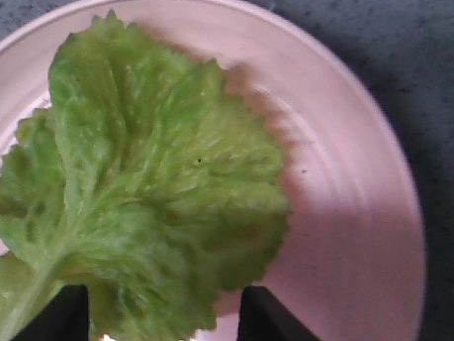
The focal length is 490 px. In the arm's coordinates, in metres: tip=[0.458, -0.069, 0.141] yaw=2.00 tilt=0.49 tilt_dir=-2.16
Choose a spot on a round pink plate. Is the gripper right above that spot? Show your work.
Round pink plate: at (347, 270)
Going straight down, the gripper lands at: (200, 295)
Error right in the image ~ 0.049 m
Error up in the image ~ 0.009 m
Image right, in the arm's axes = (cos(yaw), sin(yaw)) = (cos(2.00), sin(2.00)) = (-0.416, 0.909)
Image up, in the arm's axes = (-sin(yaw), cos(yaw)) = (-0.909, -0.416)
Move = error right * image right + error up * image up = 0.049 * (-0.416, 0.909) + 0.009 * (-0.909, -0.416) = (-0.029, 0.041) m
Target = tip + move = (0.458, -0.069) + (-0.029, 0.041) = (0.429, -0.028) m
Length of the move = sqrt((-0.029)**2 + 0.041**2) = 0.050 m
Lined up (within 0.02 m)? 0.050 >= 0.02, so no
